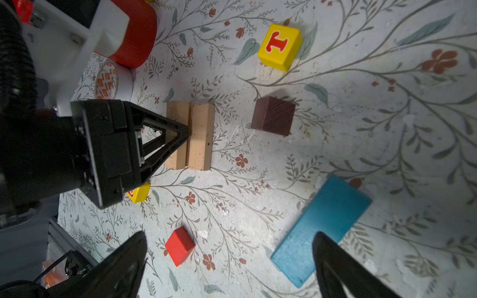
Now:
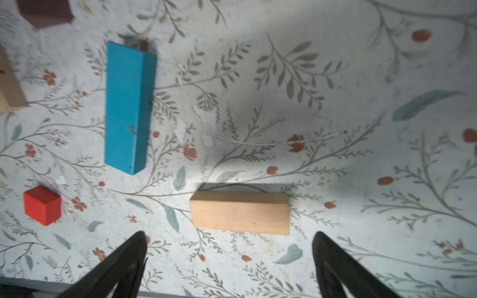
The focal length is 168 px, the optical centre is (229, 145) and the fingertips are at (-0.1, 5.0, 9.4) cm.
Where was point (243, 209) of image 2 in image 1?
out of view
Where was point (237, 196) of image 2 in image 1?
out of view
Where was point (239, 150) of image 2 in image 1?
out of view
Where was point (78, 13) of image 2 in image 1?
[296, 132]
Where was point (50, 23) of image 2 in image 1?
[266, 129]
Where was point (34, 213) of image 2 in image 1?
[172, 251]
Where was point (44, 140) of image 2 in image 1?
[207, 197]
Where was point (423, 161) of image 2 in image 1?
out of view
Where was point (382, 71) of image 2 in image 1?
out of view
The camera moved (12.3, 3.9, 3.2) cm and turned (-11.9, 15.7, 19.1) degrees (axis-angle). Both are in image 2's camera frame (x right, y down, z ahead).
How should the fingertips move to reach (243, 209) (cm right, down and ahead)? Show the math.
In image 1: out of view, so can't triangulate
Depth by eye ≈ 12.3 cm
Right of the camera ≈ 1.0 cm
Down from the camera ≈ 4.4 cm
From the fingertips = (right, down, depth) - fingertips = (1.0, 4.4, 12.3) - (-0.1, 5.0, 9.4) = (1.1, -0.6, 2.9) cm
Between the fingers? no
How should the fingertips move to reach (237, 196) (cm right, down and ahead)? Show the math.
In image 1: out of view, so can't triangulate
Depth by eye ≈ 12.9 cm
Right of the camera ≈ 0.6 cm
Down from the camera ≈ 3.7 cm
From the fingertips = (right, down, depth) - fingertips = (0.6, 3.7, 12.9) - (-0.1, 5.0, 9.4) = (0.7, -1.3, 3.5) cm
Between the fingers? no
